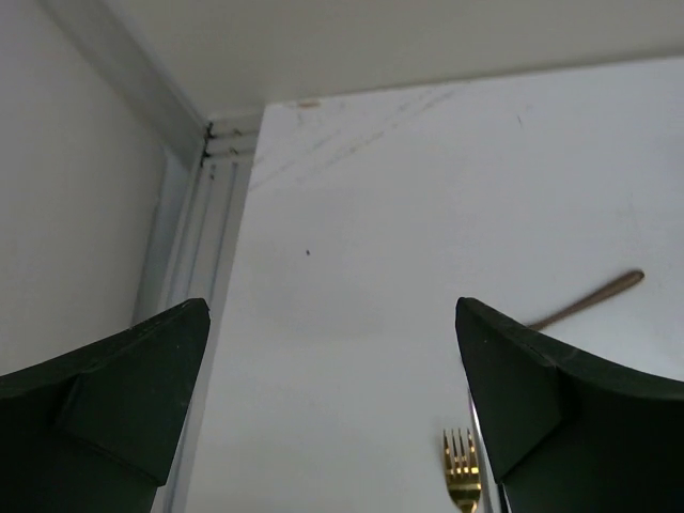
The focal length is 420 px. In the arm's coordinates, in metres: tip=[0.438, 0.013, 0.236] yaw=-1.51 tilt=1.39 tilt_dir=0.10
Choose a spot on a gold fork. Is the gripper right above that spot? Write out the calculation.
Gold fork: at (462, 469)
Spot straight below the gripper: (397, 407)
Offset right in the picture ≈ 0.045 m
Offset up in the picture ≈ -0.047 m
Picture right, in the arm's axes = (cos(yaw), sin(yaw)) = (cos(-1.51), sin(-1.51)) = (0.061, -0.998)
Picture up, in the arm's axes = (-sin(yaw), cos(yaw)) = (0.998, 0.061)
Move = offset right × picture right + offset up × picture up = 0.045 × (0.061, -0.998) + (-0.047) × (0.998, 0.061) = (-0.044, -0.048) m
New position = tip + move = (0.438, 0.013) + (-0.044, -0.048) = (0.394, -0.035) m
Length of the move = √((-0.044)² + (-0.048)²) = 0.065 m
Lined up (within 0.02 m)? 0.065 ≥ 0.02, so no
